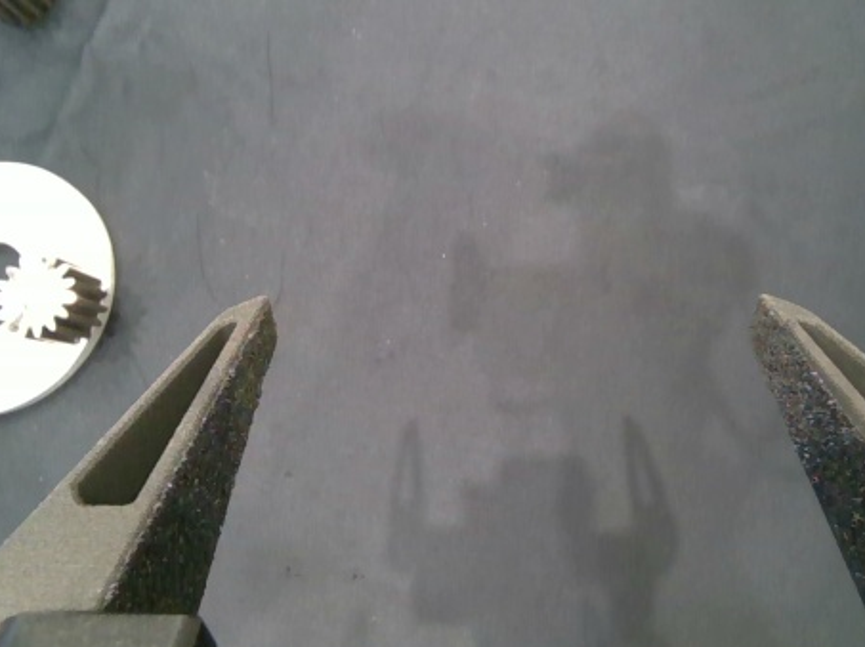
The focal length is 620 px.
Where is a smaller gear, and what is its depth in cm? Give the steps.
Position in the image: (50, 296)
Edges: (36, 337), (64, 262)
Span in pixels = sqrt((64 - 36)^2 + (337 - 262)^2) = 80 px
Physical span: about 3.8 cm
Depth = focal length * physical span / span in pixels = 620 * 3.8 / 80 = 29.4 cm
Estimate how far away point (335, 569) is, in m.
0.294
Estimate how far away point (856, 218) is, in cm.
29.7
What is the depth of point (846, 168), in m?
0.301
